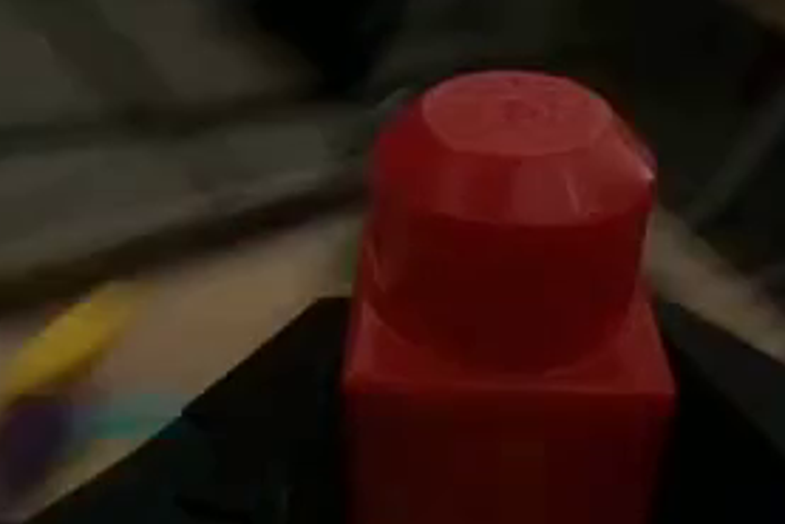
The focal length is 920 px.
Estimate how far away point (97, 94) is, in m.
2.122
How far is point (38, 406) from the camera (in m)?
0.393
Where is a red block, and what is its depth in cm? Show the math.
Pixel: (505, 361)
Opposite edges: (347, 359), (664, 359)
Size in the image = 664 - 347 = 317 px
Actual size ≈ 2.9 cm
Depth = focal length · actual size / size in the image = 920 · 2.9 / 317 = 8.4 cm
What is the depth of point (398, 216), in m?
0.082
